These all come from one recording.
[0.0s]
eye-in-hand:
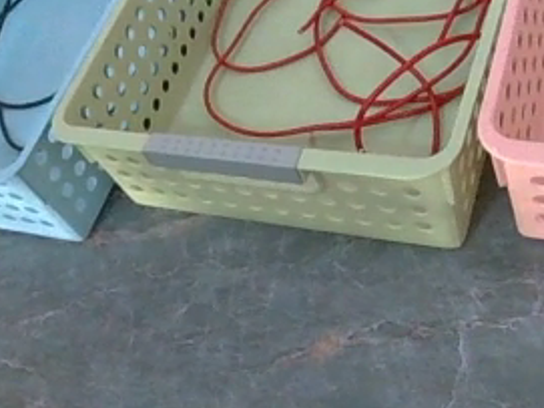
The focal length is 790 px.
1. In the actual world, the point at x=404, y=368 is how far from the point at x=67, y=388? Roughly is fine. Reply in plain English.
Estimated: 7 in.
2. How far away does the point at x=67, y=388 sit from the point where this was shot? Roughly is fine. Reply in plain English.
About 16 in from the camera.
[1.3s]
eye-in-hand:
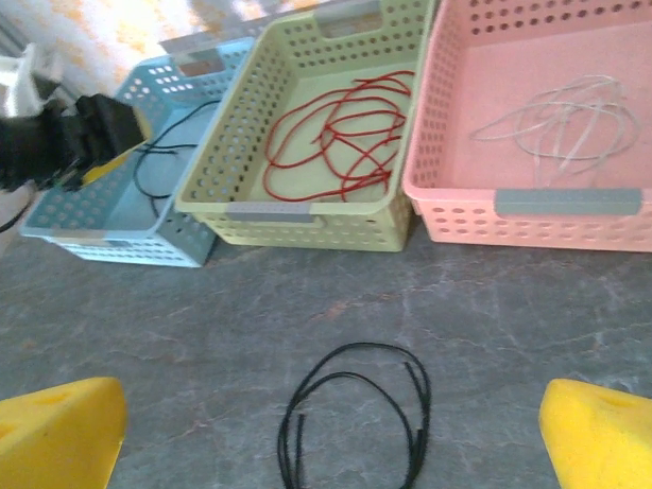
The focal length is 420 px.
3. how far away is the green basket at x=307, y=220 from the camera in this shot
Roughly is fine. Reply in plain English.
About 13 in from the camera.
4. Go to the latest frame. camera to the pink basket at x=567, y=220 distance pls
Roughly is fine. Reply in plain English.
Roughly 11 in from the viewpoint.
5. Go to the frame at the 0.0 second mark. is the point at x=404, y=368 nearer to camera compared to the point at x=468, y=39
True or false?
true
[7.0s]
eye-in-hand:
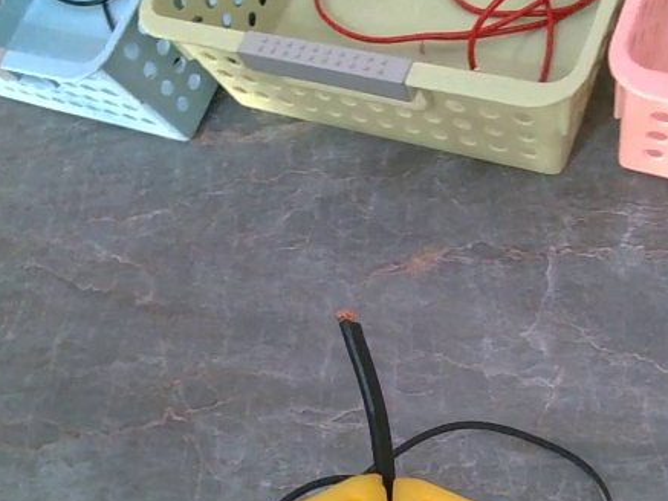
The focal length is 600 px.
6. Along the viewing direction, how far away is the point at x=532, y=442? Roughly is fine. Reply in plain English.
10 in or so.
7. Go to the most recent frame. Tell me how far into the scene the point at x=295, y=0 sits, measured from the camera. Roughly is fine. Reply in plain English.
I'd say 15 in.
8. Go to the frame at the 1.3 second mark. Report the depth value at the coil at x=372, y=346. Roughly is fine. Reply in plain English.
The coil at x=372, y=346 sits about 13 in away.
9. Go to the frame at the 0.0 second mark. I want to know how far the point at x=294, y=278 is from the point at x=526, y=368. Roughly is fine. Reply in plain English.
Approximately 5 in.
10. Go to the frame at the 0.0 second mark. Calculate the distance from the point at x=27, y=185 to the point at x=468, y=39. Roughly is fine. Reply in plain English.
Looks like 10 in.
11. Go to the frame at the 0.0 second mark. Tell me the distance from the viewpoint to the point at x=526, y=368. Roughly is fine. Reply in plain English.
About 13 in from the camera.
